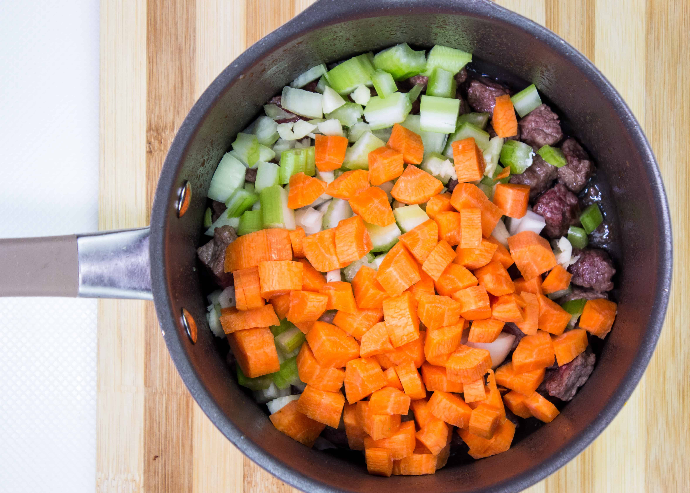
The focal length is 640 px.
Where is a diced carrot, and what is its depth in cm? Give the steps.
Location: (258, 249)
Endpoints: (225, 259), (289, 239)
Apparent size = sqrt((289 - 225)^2 + (259 - 239)^2) = 67 px
Real size: about 2.6 cm
Depth = focal length * real size / apparent size = 640 * 2.6 / 67 = 24.8 cm
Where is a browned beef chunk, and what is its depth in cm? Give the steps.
Location: (218, 255)
Endpoints: (216, 283), (219, 227)
Apparent size = sqrt((219 - 216)^2 + (283 - 227)^2) = 56 px
Real size: about 2.2 cm
Depth = focal length * real size / apparent size = 640 * 2.2 / 56 = 25.1 cm
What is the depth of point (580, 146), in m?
0.263
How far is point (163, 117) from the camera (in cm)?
26.5
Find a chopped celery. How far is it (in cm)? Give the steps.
Location: (401, 61)
Endpoints: (374, 60), (426, 62)
Apparent size = sqrt((426 - 374)^2 + (62 - 60)^2) = 52 px
Real size: about 2.1 cm
Depth = focal length * real size / apparent size = 640 * 2.1 / 52 = 25.8 cm
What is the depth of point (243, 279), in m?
0.245
